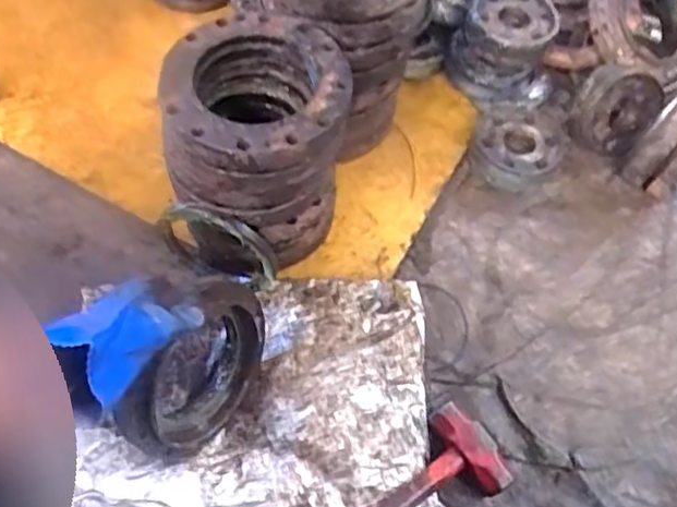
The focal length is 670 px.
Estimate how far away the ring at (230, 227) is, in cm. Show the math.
Edges: (159, 216), (278, 270)
Actual span ≈ 15.8 cm
Apparent span = √((278 − 159)² + (270 − 216)²) = 131 px
Depth = focal length × actual span / apparent span = 670 × 15.8 / 131 = 80.8 cm
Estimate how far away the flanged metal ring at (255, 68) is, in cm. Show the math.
Edges: (159, 93), (351, 93)
Actual span ≈ 20.4 cm
Apparent span = 351 − 159 = 192 px
Depth = focal length × actual span / apparent span = 670 × 20.4 / 192 = 71.2 cm
